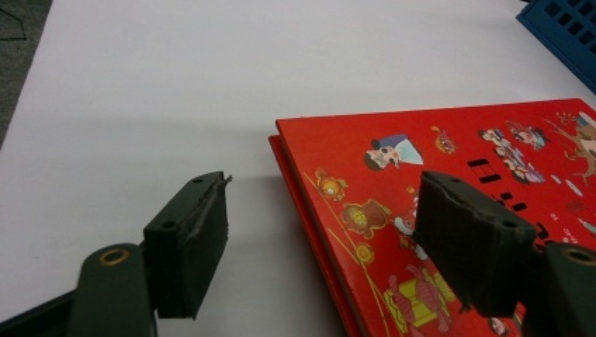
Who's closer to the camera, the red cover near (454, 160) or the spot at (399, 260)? the spot at (399, 260)
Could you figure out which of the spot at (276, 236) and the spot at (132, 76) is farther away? the spot at (132, 76)
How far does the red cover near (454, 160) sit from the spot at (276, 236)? 86 mm
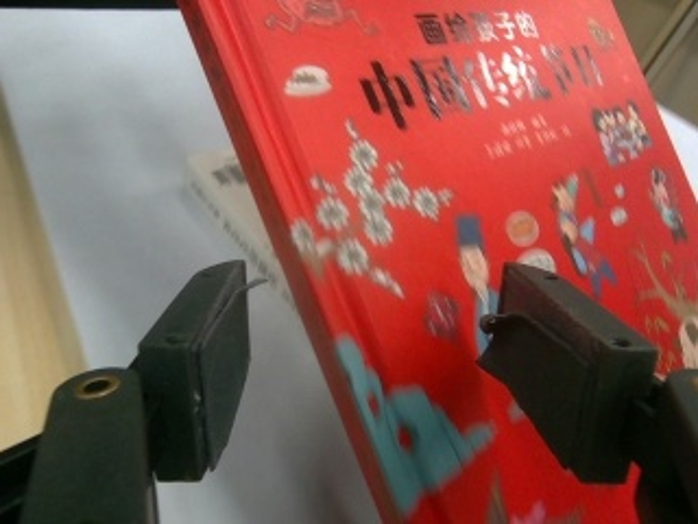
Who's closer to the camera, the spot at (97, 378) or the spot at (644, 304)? the spot at (97, 378)
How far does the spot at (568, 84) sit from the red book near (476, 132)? 55 mm
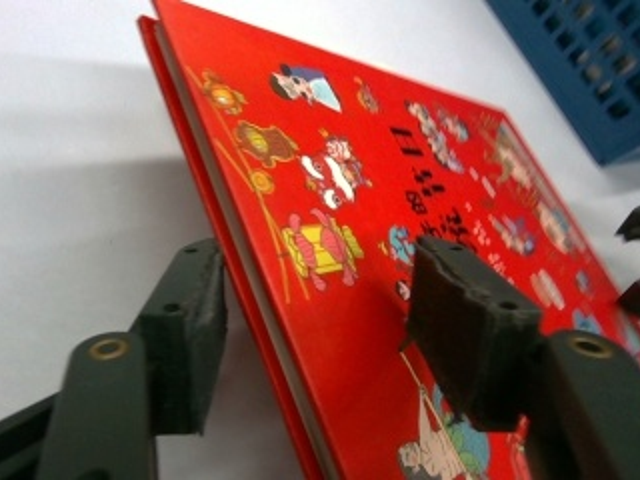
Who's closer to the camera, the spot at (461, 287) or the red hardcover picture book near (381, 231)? the spot at (461, 287)
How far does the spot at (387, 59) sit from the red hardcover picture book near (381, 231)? 188 mm
